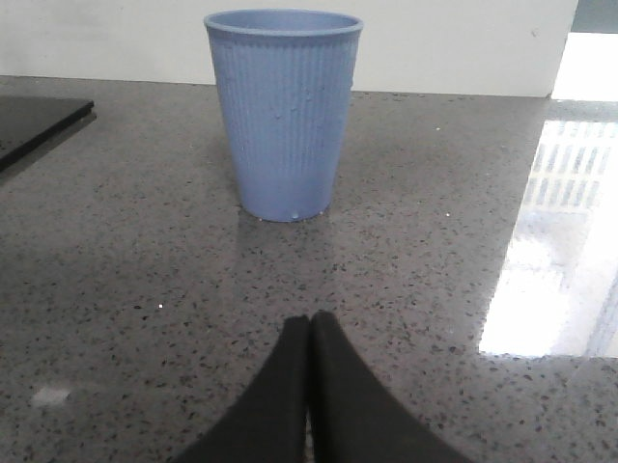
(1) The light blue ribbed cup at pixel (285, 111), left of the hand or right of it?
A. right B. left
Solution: B. left
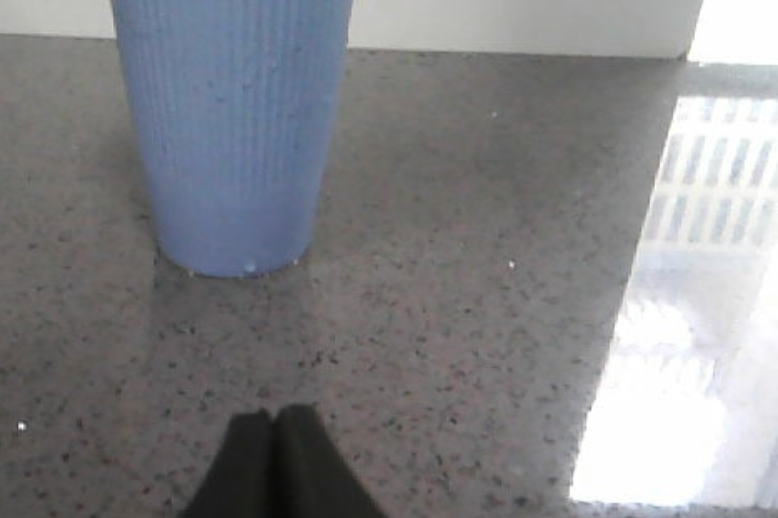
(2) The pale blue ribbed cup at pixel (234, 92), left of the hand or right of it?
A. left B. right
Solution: A. left
